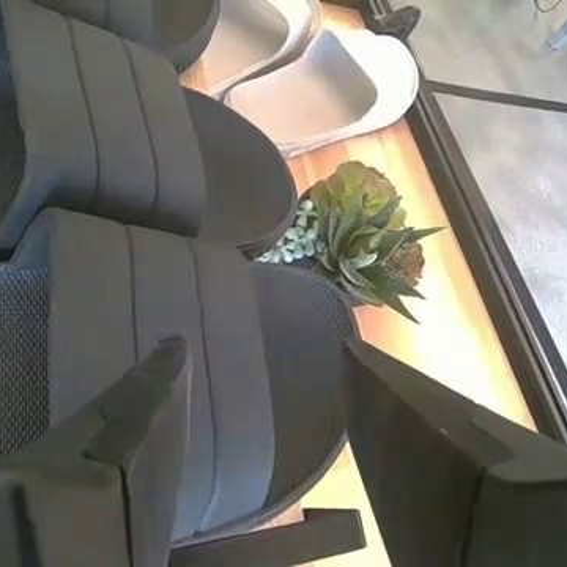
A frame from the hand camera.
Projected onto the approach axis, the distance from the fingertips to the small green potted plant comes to 23 centimeters.
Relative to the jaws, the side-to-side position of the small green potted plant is 7 centimeters to the right.
